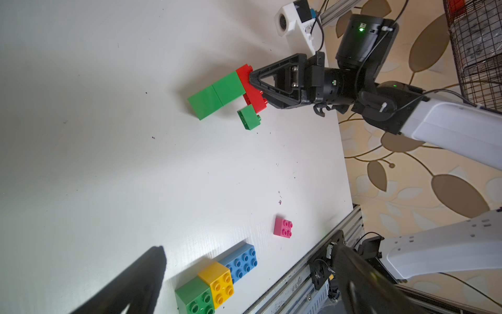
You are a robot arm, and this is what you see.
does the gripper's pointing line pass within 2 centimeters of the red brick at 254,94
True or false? False
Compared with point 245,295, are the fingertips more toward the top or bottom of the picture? Top
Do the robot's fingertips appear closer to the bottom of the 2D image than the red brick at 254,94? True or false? True
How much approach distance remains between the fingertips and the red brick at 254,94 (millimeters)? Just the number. 218
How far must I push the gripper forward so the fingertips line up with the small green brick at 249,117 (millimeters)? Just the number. 200
